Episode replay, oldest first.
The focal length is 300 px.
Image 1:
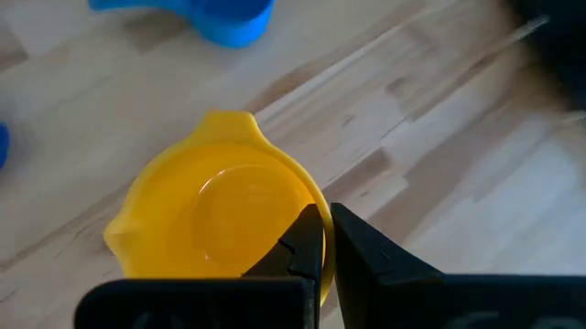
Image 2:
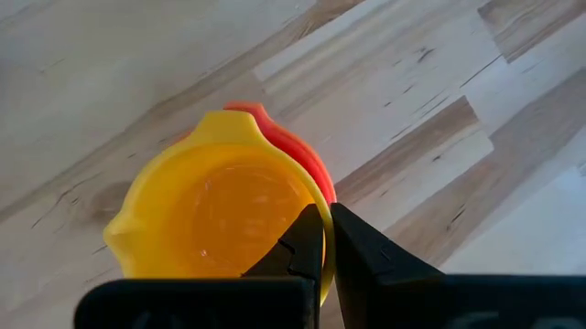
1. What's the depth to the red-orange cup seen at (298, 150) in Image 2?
roughly 4.7 inches
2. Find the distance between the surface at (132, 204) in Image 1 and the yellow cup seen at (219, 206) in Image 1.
roughly 1.4 inches
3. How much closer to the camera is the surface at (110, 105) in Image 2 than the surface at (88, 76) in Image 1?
2.7 inches
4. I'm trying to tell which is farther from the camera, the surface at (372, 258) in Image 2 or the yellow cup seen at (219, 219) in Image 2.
the yellow cup seen at (219, 219) in Image 2
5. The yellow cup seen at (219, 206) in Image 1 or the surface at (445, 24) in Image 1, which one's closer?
the yellow cup seen at (219, 206) in Image 1
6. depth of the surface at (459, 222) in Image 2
roughly 7.9 inches
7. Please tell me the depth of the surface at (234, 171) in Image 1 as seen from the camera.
roughly 5.1 inches
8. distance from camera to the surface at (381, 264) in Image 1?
roughly 2.5 inches
